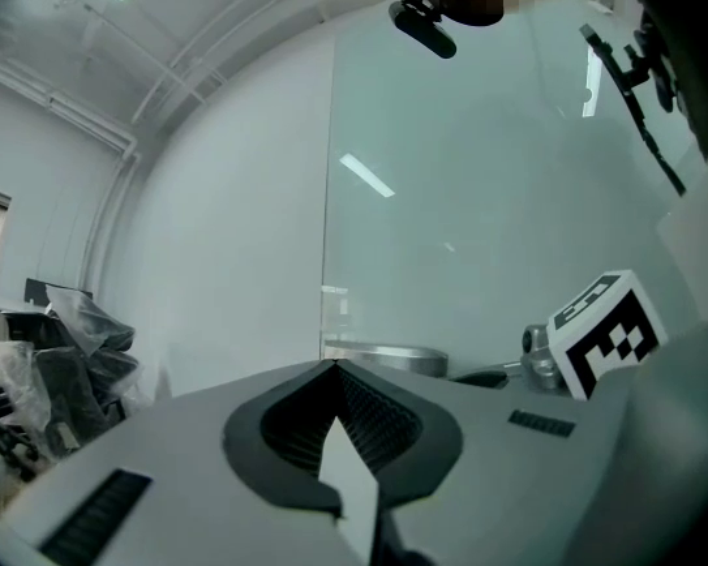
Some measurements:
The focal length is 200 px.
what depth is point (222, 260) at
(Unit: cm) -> 64.3 cm.
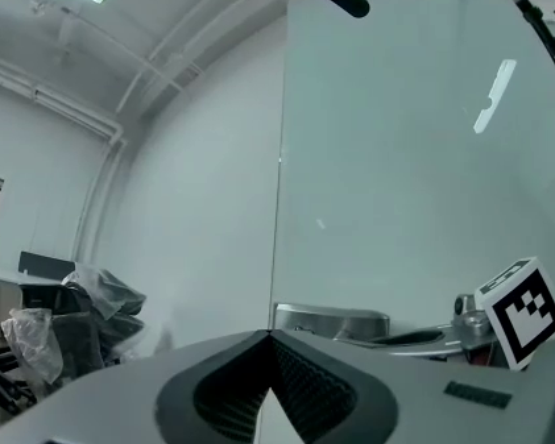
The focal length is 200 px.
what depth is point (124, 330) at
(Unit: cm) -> 92.6 cm.
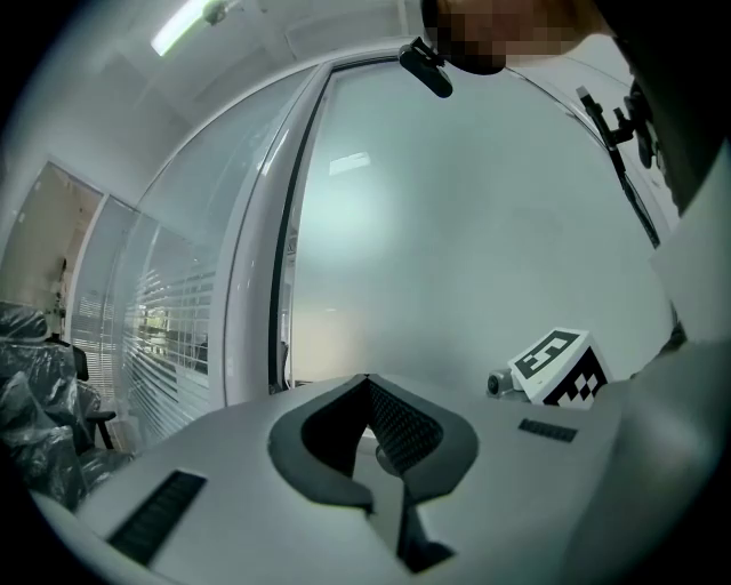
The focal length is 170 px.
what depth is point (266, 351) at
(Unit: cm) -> 17.8 cm.
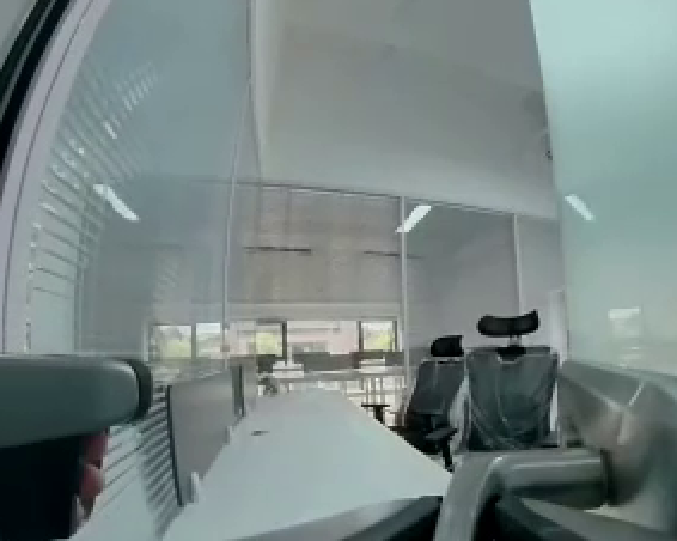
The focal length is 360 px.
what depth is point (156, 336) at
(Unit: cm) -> 77.4 cm.
